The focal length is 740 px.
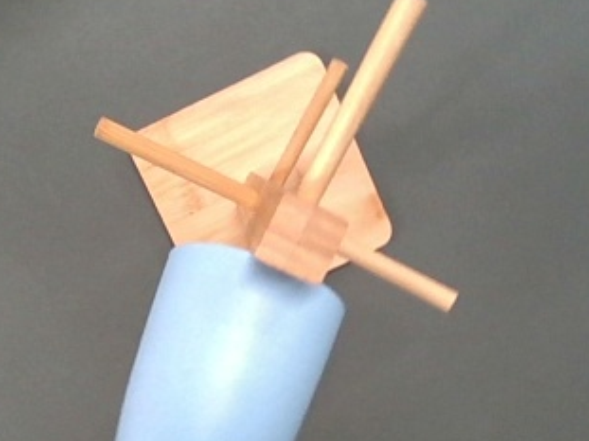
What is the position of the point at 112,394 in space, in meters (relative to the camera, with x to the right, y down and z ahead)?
(-0.153, 0.146, 0.594)

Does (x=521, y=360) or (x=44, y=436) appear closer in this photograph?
(x=44, y=436)

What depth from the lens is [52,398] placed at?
0.59 m

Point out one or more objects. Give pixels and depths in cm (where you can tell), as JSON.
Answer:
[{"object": "cup", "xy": [226, 398], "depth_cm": 26.2}, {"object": "rack", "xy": [271, 180]}]

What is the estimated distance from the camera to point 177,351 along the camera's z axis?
0.884 feet

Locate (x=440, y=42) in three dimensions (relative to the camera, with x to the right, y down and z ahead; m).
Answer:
(0.111, -0.136, 0.606)

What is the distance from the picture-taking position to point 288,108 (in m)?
0.59

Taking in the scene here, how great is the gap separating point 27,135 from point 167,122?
0.368 feet

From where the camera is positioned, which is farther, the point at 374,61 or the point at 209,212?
the point at 209,212

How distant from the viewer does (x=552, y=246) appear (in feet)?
2.05

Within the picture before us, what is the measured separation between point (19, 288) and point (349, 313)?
27.2 centimetres

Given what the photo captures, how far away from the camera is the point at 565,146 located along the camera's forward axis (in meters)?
0.62

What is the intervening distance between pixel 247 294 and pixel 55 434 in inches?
15.81

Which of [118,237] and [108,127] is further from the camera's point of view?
[118,237]

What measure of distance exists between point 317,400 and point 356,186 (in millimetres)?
181

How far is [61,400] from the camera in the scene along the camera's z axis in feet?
1.93

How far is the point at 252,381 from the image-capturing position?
0.871 ft

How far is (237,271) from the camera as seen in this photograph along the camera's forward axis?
0.889ft
